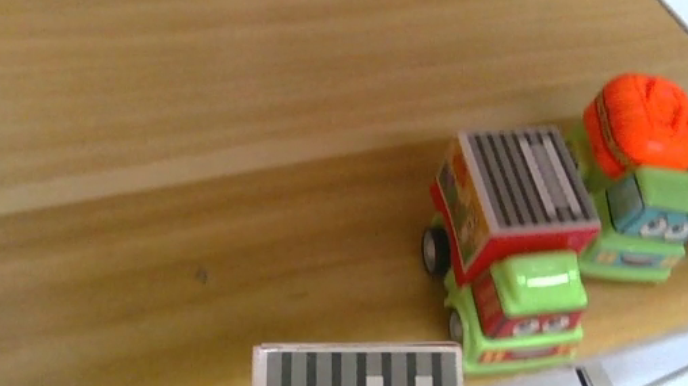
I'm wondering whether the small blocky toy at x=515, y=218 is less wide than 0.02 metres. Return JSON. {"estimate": false}
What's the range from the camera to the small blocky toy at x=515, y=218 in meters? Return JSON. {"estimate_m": 0.114}
